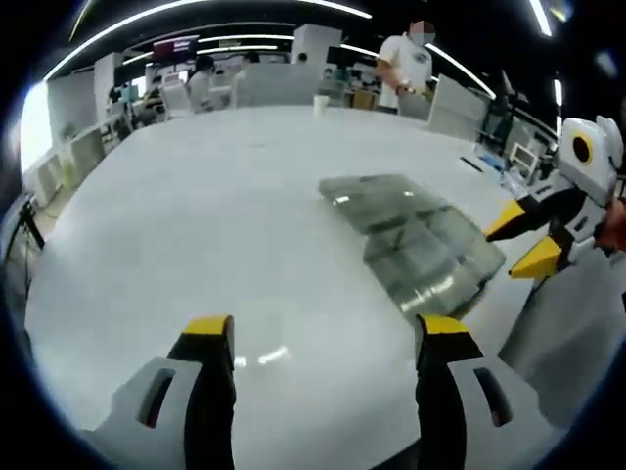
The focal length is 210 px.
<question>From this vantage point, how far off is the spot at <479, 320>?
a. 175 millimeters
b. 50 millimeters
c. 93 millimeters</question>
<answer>a.</answer>
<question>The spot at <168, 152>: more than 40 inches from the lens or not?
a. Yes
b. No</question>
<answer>b.</answer>
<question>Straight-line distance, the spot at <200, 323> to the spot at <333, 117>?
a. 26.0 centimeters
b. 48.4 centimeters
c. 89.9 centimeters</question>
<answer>c.</answer>
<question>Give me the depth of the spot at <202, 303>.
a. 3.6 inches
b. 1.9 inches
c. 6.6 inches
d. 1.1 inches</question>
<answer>c.</answer>
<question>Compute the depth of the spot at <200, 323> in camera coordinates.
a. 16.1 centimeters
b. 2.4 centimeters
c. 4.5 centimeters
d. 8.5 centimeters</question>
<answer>d.</answer>
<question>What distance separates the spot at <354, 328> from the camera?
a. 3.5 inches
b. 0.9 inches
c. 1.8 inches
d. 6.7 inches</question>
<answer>d.</answer>
